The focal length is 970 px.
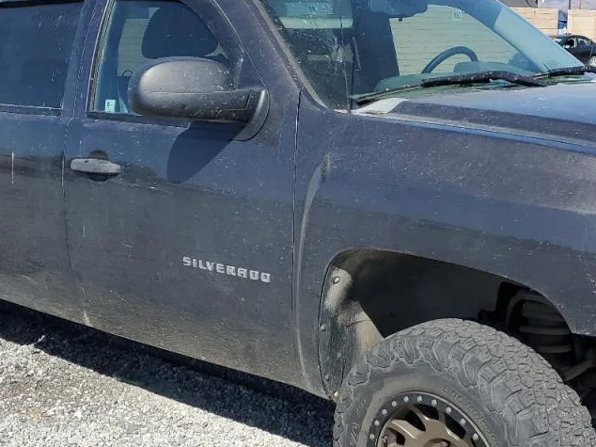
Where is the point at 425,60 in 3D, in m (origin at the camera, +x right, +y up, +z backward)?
(0.48, 0.61, -3.67)

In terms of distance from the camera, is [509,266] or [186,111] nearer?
[509,266]

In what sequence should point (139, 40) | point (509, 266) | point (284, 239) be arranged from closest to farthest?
point (509, 266), point (284, 239), point (139, 40)

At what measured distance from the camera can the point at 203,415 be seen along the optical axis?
449 cm

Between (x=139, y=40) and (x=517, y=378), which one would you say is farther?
(x=139, y=40)

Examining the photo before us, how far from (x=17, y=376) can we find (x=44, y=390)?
274mm

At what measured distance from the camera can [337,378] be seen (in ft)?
10.9

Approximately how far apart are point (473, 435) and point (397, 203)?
714 millimetres

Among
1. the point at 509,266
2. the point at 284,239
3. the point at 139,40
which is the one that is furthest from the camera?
the point at 139,40

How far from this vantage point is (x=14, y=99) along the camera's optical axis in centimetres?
445

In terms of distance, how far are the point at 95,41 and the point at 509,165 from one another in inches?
80.0

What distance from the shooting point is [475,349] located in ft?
9.11

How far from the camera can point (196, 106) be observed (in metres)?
3.27

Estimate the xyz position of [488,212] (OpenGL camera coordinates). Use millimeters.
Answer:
(530, 32, -2686)

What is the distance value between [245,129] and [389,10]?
871 millimetres

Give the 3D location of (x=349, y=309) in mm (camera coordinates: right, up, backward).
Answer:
(173, -287, -3253)

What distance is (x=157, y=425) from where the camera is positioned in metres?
4.40

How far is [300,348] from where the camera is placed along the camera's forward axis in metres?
3.30

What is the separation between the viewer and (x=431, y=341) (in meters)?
2.87

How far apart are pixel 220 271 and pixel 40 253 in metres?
1.12

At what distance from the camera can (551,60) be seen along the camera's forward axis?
4.10m

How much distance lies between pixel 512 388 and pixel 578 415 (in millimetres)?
207

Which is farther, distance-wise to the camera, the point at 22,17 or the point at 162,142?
the point at 22,17
